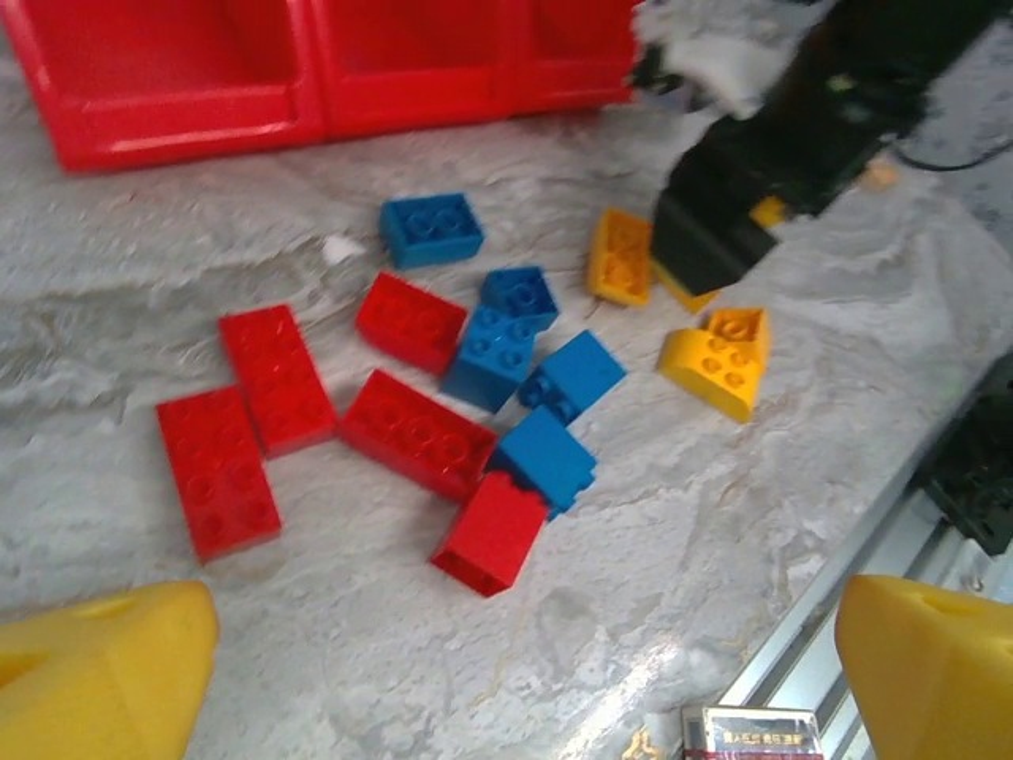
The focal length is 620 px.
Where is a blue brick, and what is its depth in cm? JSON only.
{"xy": [428, 230], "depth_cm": 33.1}
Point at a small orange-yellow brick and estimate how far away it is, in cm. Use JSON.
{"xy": [621, 249], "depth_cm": 37.3}
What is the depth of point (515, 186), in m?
0.396
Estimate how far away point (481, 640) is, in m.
0.265
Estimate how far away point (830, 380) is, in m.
0.421
